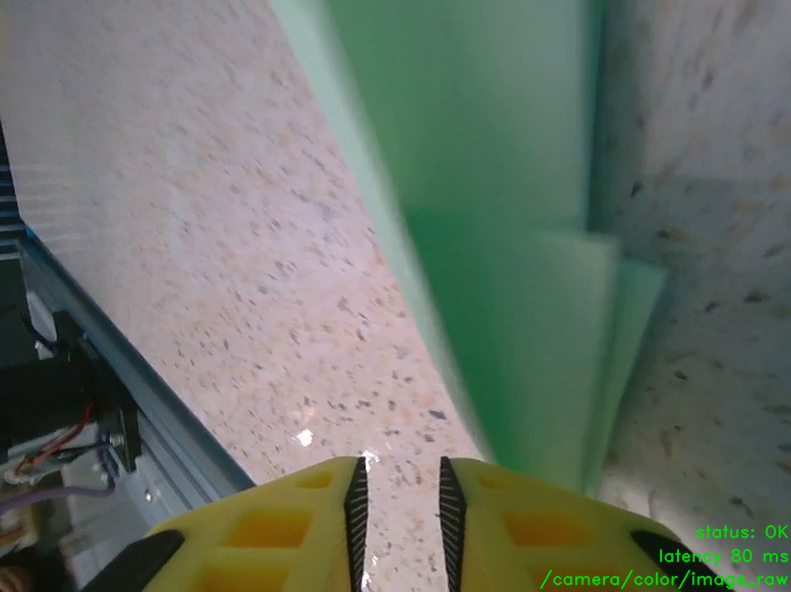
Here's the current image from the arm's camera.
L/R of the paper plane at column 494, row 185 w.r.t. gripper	Right
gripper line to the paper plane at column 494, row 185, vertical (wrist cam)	Up 50 millimetres
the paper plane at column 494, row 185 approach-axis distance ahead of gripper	30 millimetres
